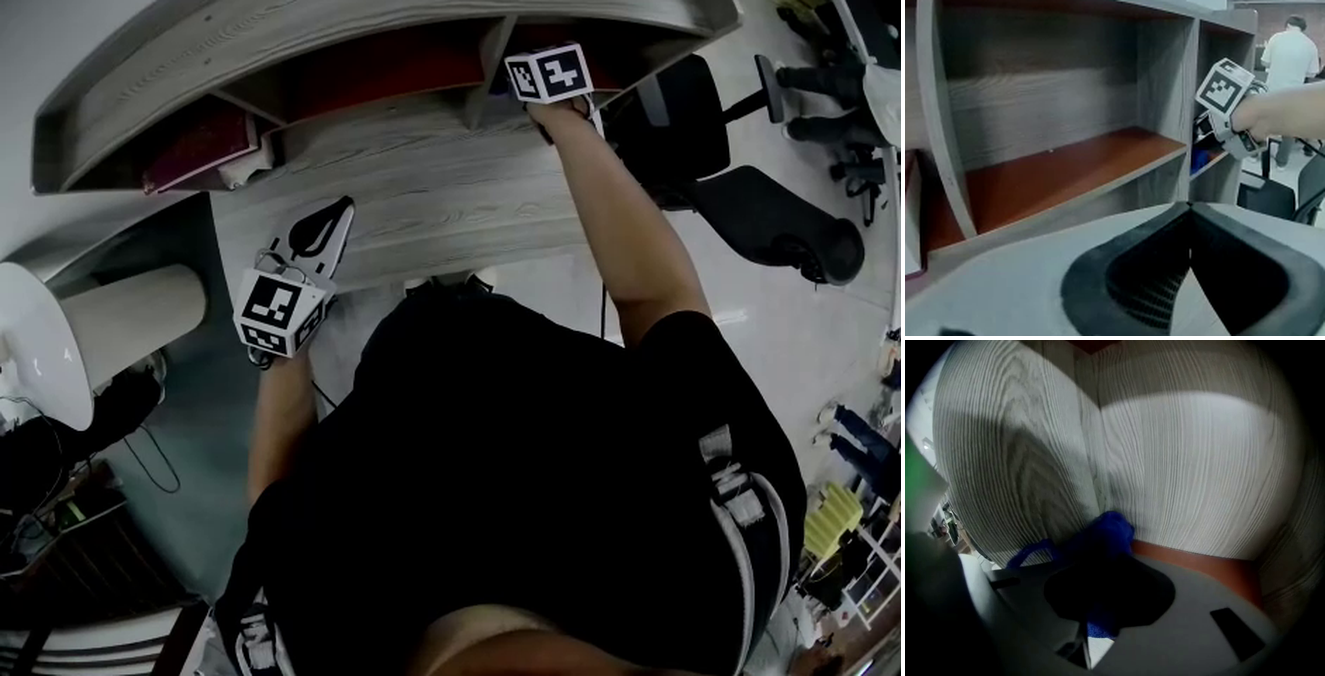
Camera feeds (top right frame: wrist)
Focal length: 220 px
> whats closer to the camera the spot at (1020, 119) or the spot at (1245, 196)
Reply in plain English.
the spot at (1020, 119)
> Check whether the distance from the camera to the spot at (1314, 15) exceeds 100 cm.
yes
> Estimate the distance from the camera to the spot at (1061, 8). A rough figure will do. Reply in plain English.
Estimated at 24 cm.
